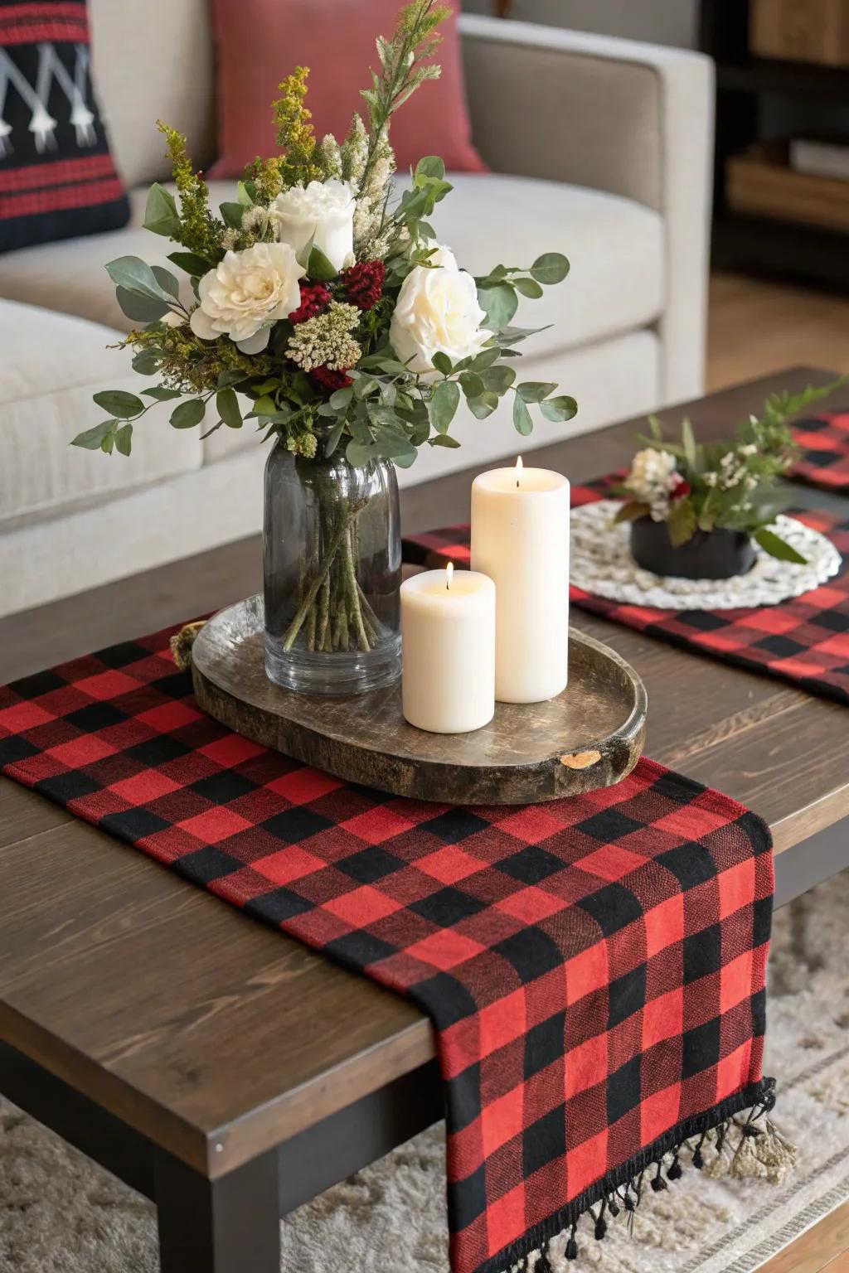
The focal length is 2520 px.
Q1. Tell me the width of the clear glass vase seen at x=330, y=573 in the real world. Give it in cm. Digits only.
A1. 10.4

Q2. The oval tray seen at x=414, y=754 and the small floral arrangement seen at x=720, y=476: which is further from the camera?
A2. small floral arrangement

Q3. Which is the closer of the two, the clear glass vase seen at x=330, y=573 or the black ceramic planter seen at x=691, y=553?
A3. clear glass vase

